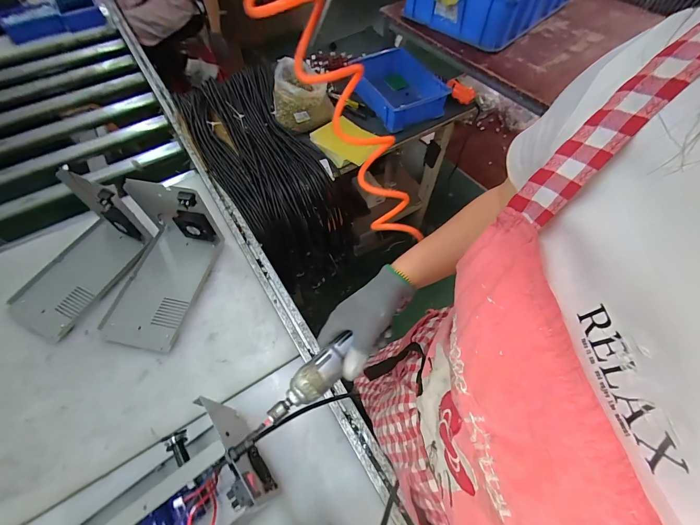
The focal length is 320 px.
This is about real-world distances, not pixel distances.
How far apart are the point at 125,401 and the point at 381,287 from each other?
0.542 meters

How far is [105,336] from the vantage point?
644 millimetres

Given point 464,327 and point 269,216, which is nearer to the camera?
point 464,327

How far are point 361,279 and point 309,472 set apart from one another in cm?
100.4

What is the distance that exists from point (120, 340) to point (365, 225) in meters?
0.914

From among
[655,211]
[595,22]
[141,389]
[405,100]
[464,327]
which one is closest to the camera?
[655,211]

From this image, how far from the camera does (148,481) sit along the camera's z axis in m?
0.517

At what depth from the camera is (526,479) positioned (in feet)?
0.602

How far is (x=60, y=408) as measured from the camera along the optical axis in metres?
0.584

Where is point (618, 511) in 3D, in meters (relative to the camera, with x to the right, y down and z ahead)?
(0.123, 0.114, 0.148)

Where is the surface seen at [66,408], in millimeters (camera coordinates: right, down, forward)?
(-513, 265, 584)

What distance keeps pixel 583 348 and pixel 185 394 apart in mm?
636

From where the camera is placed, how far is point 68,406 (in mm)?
586

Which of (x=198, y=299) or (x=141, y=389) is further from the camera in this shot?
(x=198, y=299)

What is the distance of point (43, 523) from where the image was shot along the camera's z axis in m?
0.502

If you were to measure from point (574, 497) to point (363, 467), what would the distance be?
0.453m

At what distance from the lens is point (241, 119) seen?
93.6 centimetres

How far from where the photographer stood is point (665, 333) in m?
0.154

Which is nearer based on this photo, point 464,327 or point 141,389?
point 464,327

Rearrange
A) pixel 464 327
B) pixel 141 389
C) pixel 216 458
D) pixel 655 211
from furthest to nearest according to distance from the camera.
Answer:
pixel 141 389 → pixel 216 458 → pixel 464 327 → pixel 655 211

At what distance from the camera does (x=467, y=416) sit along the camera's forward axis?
23.2 cm

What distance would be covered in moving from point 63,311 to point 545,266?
863 mm

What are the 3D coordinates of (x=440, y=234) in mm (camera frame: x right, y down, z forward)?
(114, -36, 407)
